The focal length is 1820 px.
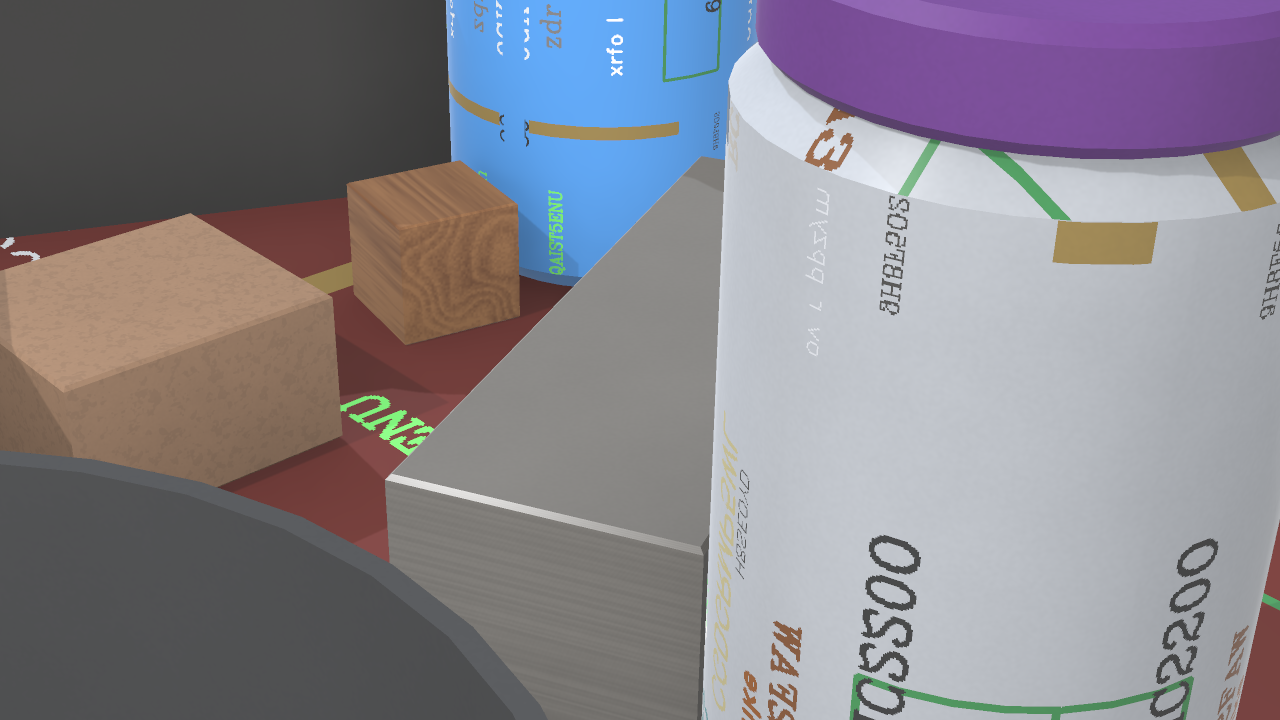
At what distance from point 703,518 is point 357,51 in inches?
10.39

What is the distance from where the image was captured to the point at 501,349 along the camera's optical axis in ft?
1.46

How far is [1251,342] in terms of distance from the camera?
8.10 inches

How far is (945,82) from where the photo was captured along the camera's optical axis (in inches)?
7.60

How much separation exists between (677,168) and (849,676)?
0.25 m

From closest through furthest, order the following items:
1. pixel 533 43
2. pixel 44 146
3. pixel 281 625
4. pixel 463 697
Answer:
pixel 463 697, pixel 281 625, pixel 533 43, pixel 44 146

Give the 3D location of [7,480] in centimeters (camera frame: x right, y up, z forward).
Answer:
(-7.6, -1.5, 22.0)

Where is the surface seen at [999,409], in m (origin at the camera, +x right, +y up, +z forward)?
(0.040, -0.006, 0.204)

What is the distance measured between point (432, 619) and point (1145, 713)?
0.09 m

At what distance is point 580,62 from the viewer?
0.44 meters

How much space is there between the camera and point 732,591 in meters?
0.25

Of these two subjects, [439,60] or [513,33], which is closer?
[513,33]

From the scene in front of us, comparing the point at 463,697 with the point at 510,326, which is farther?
the point at 510,326

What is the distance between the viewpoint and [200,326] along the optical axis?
0.38 metres

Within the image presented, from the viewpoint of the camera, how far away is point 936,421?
0.21 metres

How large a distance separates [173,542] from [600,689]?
9.8cm

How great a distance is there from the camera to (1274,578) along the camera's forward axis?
36.7 cm
